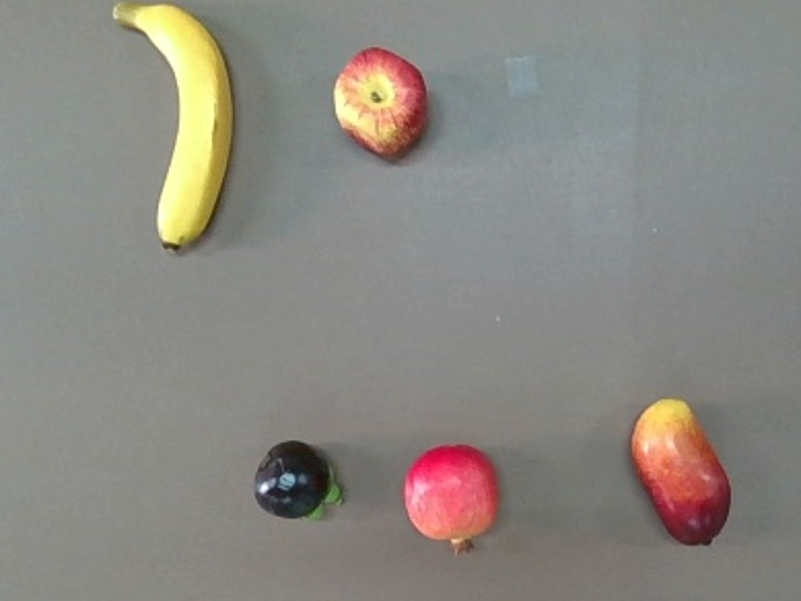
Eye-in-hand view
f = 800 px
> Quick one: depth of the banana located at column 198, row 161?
24.1 in
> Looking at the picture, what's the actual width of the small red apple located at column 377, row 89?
2.8 in
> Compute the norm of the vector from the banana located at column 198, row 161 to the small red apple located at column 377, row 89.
6.0 in
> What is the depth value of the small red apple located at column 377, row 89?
22.8 in
